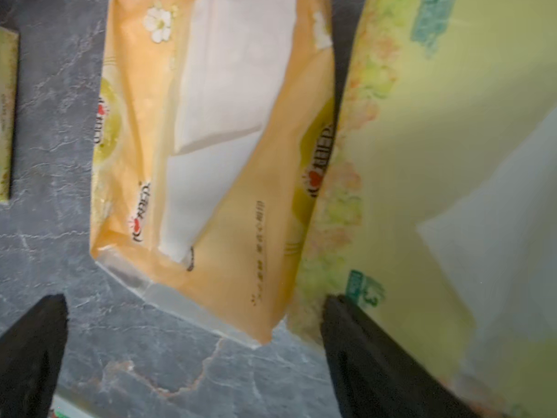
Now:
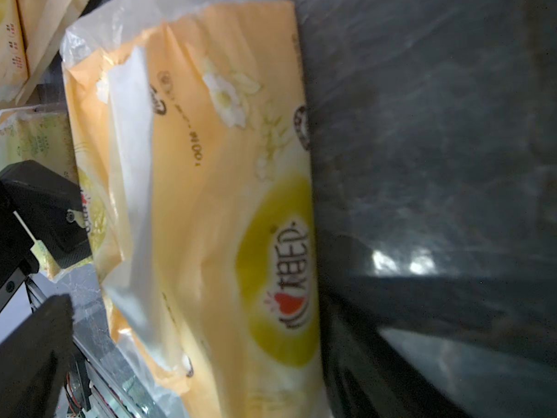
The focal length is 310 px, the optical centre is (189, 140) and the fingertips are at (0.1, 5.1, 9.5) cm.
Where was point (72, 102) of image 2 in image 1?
[112, 18]
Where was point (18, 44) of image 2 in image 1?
out of view
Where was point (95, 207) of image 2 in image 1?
[112, 119]
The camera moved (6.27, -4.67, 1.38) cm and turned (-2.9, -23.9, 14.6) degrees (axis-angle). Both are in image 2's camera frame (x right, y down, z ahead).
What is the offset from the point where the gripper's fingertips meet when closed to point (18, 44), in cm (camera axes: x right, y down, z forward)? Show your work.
Match in image 1: out of view, so can't triangulate
Depth by eye ~ 24.0 cm
Right of the camera ~ -13.3 cm
Down from the camera ~ -7.0 cm
From the fingertips = (right, down, depth) - fingertips = (-13.3, -7.0, 24.0) - (0.1, 5.1, 9.5) = (-13.4, -12.1, 14.5) cm
Would the fingertips close on that exact spot? no
